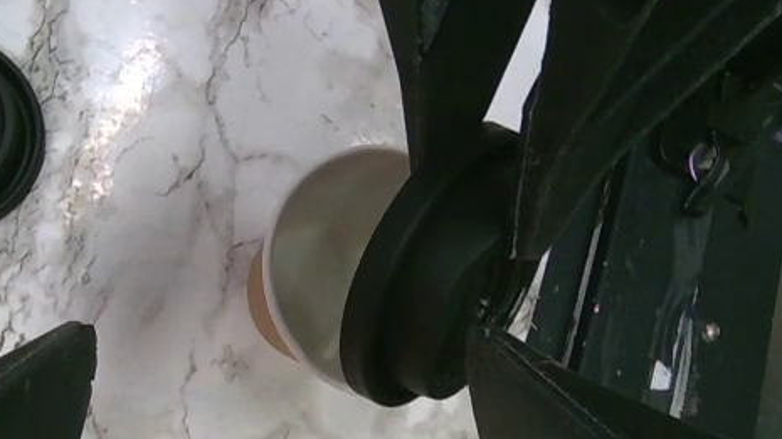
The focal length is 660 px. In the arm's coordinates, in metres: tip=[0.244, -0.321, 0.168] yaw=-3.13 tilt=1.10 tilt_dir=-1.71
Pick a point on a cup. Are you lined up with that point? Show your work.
Cup: pixel (327, 217)
Spot straight below the gripper: (195, 366)
Offset right in the image: about 0.031 m
Offset up in the image: about 0.046 m
Image right, in the arm's axes = (cos(yaw), sin(yaw)) = (cos(-3.13), sin(-3.13)) = (-1.000, -0.012)
Image up, in the arm's axes = (-sin(yaw), cos(yaw)) = (0.012, -1.000)
Move = offset right * image right + offset up * image up = 0.031 * (-1.000, -0.012) + 0.046 * (0.012, -1.000) = (-0.030, -0.046) m
New position = tip + move = (0.244, -0.321) + (-0.030, -0.046) = (0.214, -0.367) m
Length of the move = sqrt((-0.030)^2 + (-0.046)^2) = 0.055 m
Lined up (within 0.02 m)? 0.055 >= 0.02, so no
